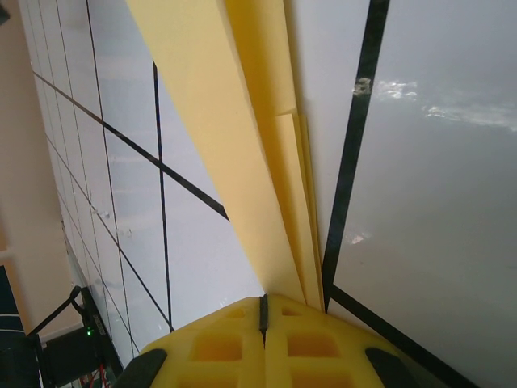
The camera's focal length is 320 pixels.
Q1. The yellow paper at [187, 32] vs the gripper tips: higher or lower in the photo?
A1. Higher.

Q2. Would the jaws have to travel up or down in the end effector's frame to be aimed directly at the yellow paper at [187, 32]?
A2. Up.

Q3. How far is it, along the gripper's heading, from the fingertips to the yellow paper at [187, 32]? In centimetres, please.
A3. 2.8 centimetres.

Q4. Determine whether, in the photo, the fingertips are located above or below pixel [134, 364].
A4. Above.

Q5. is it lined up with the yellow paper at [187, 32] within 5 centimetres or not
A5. Nope.

